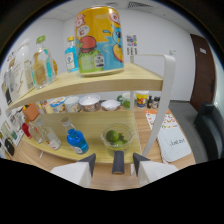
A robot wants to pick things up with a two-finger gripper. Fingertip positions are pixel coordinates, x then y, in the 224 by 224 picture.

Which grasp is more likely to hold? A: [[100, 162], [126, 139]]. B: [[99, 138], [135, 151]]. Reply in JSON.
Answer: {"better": "B", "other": "finger_hits_object"}

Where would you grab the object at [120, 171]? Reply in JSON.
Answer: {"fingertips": [[98, 145], [137, 148]]}

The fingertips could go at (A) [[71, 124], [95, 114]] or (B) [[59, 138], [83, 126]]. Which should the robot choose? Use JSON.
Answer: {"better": "B", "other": "finger_hits_object"}

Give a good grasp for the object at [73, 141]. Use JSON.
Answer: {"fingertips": [[59, 137], [83, 126]]}

